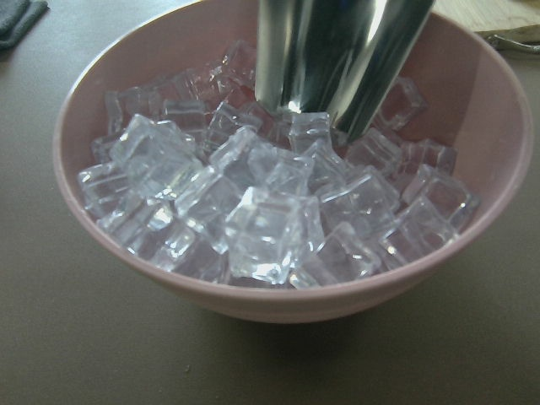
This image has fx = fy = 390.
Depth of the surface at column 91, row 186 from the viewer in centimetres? Approximately 16.2 centimetres.
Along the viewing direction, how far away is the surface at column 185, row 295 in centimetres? Roughly 13.9 centimetres from the viewpoint.
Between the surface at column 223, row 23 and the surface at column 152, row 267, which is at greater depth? The surface at column 223, row 23 is more distant.
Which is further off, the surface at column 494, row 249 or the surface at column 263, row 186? The surface at column 494, row 249, I'd say.
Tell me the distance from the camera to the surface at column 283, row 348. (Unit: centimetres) Around 20.3 centimetres.
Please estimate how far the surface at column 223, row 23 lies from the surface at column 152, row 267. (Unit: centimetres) About 16.8 centimetres.
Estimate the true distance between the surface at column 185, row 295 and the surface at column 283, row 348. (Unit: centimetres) ~8.5 centimetres
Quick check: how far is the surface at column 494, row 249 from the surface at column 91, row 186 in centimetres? ~22.0 centimetres
